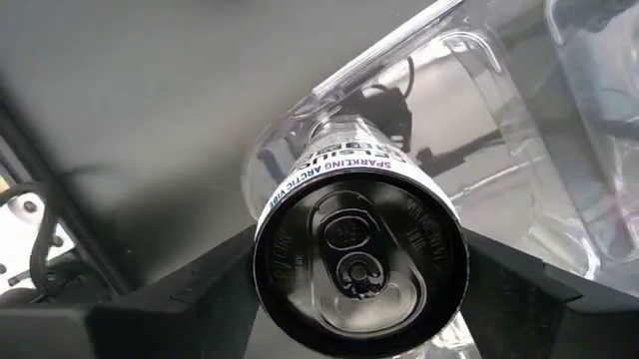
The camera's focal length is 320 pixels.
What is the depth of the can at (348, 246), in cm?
8.4
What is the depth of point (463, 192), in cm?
23.5
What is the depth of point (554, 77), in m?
0.207
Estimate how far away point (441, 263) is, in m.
0.082
